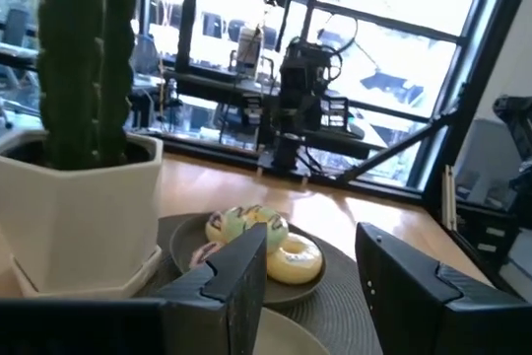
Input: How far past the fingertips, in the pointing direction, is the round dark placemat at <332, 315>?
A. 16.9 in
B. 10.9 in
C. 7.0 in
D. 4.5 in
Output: C. 7.0 in
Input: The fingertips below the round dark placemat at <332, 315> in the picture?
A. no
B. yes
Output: A. no
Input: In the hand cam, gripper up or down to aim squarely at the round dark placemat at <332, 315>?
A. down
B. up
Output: A. down
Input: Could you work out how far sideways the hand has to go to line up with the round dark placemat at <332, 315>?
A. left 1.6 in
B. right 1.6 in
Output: B. right 1.6 in
